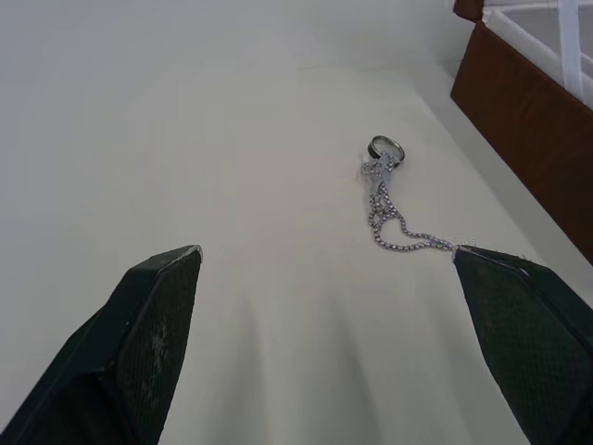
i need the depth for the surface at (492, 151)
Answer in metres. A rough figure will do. Close to 0.23 metres.
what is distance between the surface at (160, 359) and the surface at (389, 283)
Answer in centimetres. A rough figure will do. Straight line: 11 centimetres.
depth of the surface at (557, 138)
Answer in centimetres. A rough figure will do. The depth is 18 centimetres.
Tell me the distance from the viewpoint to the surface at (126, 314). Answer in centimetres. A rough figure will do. About 6 centimetres from the camera.
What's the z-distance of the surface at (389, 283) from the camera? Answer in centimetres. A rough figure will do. Close to 16 centimetres.
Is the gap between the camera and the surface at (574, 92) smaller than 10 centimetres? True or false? False
